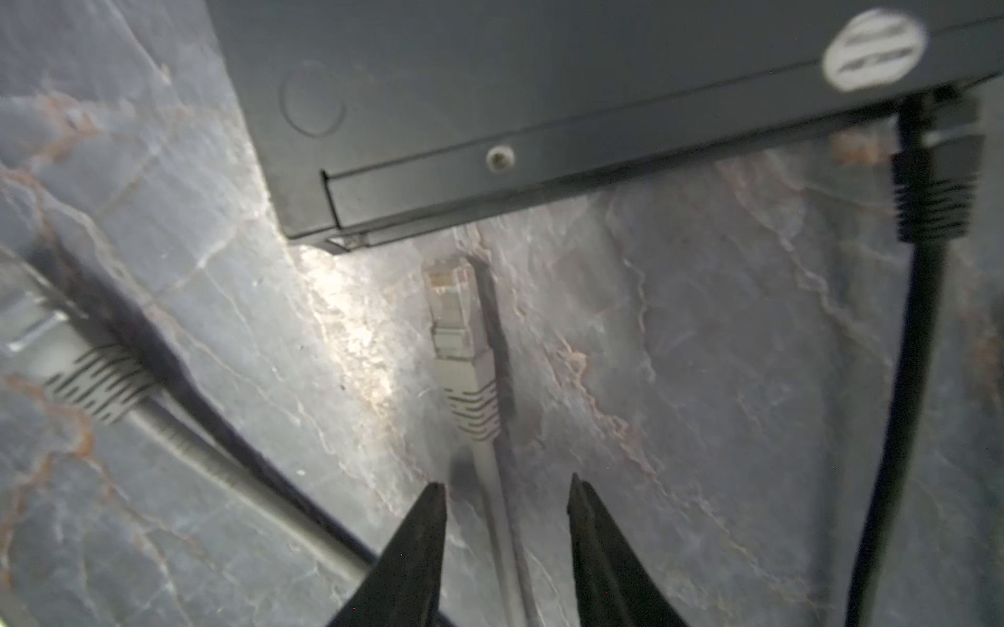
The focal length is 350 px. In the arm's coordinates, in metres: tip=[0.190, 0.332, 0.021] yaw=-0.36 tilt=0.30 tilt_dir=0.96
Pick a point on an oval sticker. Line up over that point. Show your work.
Oval sticker: at (873, 53)
Where the gripper would land: (500, 479)
Error right in the image ≈ 0.071 m
Error up in the image ≈ 0.097 m
Image right, in the arm's axes = (cos(yaw), sin(yaw)) = (cos(-0.36), sin(-0.36)) = (0.936, -0.352)
Image up, in the arm's axes = (-sin(yaw), cos(yaw)) = (0.352, 0.936)
Move = error right * image right + error up * image up = 0.071 * (0.936, -0.352) + 0.097 * (0.352, 0.936) = (0.101, 0.066) m
Target = tip + move = (0.190, 0.332) + (0.101, 0.066) = (0.291, 0.398) m
Length of the move = sqrt(0.101^2 + 0.066^2) = 0.121 m
Lined up already (within 0.02 m)? 0.121 >= 0.02, so no
